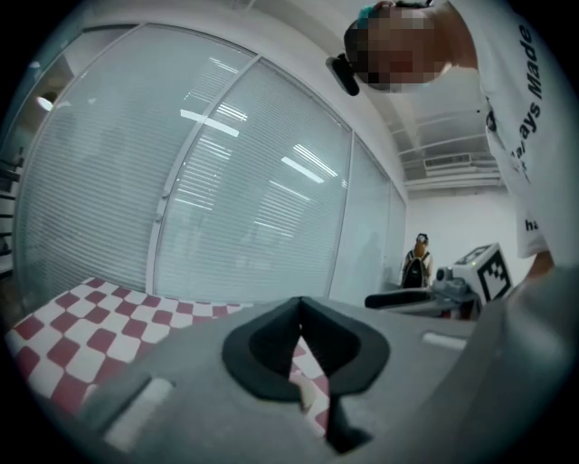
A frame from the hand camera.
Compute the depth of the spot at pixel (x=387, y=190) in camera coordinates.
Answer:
The z-distance from the camera to the spot at pixel (x=387, y=190) is 165.4 centimeters.
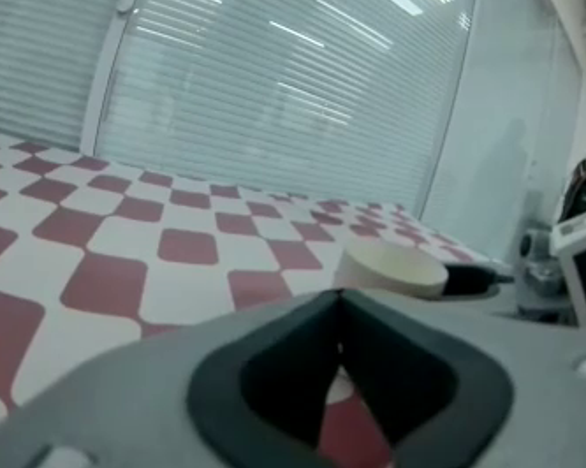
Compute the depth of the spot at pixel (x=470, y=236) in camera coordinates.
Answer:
The z-distance from the camera to the spot at pixel (x=470, y=236) is 120.5 centimeters.
